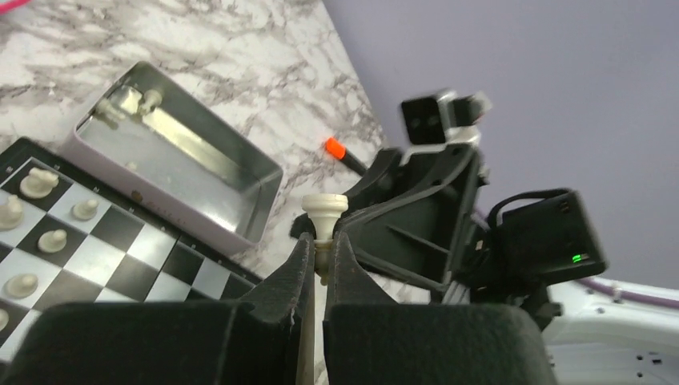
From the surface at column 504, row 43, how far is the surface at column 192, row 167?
59.6 cm

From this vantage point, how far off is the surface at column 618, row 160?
60.4 cm

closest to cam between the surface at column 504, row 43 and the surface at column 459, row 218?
the surface at column 459, row 218

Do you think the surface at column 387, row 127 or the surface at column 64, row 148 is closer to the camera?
the surface at column 64, row 148

